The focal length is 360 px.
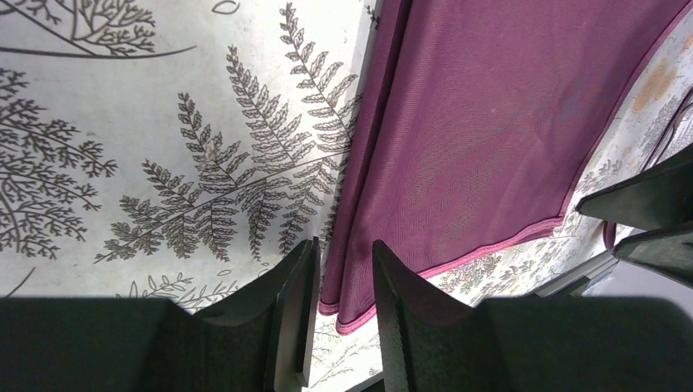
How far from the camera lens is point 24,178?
83 mm

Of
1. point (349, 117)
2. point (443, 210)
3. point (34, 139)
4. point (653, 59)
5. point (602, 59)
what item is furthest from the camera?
point (653, 59)

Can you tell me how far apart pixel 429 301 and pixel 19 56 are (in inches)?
3.96

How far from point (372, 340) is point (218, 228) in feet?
0.50

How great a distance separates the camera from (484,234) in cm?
24.3

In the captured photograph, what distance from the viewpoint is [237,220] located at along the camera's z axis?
123 mm

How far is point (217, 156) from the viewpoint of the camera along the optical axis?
10.8 centimetres

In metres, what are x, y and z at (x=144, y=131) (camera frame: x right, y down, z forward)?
(-0.053, -0.017, 0.093)

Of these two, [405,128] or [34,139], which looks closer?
[34,139]

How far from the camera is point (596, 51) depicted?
212mm

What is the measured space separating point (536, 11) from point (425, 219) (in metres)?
0.11

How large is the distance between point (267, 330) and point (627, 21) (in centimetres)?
27.4

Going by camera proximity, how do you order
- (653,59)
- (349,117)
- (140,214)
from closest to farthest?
(140,214)
(349,117)
(653,59)

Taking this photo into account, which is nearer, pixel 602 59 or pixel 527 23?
pixel 527 23

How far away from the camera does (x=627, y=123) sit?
12.59 inches

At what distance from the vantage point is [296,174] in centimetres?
12.8

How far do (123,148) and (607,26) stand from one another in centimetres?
25.3

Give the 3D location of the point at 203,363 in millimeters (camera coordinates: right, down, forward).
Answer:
(-17, 20, 43)

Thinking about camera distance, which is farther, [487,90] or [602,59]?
[602,59]

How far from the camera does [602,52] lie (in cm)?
21.5

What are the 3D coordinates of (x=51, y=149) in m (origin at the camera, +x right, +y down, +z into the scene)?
(-0.069, -0.011, 0.083)

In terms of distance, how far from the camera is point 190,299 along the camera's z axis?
12.8 centimetres
